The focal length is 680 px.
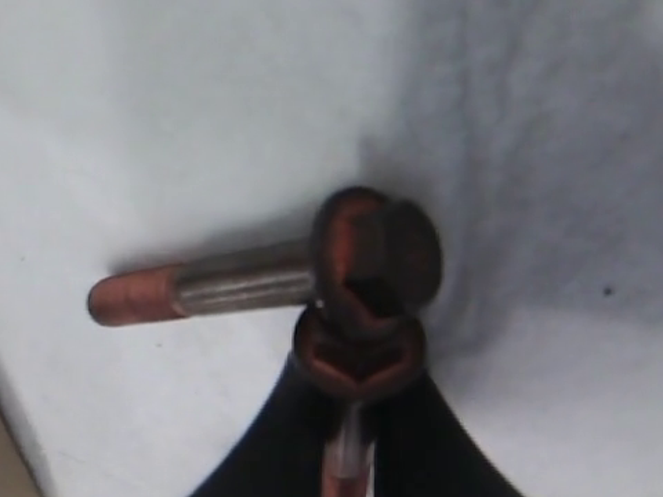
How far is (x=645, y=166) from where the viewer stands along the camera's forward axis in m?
0.08

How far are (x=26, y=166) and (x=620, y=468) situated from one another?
12.4 cm

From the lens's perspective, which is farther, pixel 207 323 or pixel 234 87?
pixel 207 323

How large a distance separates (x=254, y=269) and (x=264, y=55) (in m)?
0.03

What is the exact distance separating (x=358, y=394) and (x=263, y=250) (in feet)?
0.10

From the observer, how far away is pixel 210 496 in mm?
81

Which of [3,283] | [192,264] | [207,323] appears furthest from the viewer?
[3,283]

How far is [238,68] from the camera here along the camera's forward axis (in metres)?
0.10

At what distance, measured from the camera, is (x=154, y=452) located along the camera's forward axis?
196 millimetres

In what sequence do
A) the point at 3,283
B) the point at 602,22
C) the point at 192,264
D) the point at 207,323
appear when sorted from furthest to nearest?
1. the point at 3,283
2. the point at 207,323
3. the point at 192,264
4. the point at 602,22

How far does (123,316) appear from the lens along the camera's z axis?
136mm

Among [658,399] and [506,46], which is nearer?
[506,46]

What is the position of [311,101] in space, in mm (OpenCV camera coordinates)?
(-3, -21, 97)

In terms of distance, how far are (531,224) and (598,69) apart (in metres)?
0.03

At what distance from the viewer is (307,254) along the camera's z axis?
101 millimetres

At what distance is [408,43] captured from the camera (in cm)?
8.5

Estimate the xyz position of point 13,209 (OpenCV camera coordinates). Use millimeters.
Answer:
(-68, -9, 148)

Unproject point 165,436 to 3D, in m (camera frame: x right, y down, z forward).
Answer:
(-0.044, 0.050, 0.187)

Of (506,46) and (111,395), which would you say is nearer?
(506,46)

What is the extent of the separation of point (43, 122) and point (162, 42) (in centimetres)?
3.7

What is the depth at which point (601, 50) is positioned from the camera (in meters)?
0.08

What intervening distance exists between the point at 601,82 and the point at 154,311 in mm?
87

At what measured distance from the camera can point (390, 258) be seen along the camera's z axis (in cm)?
9.2
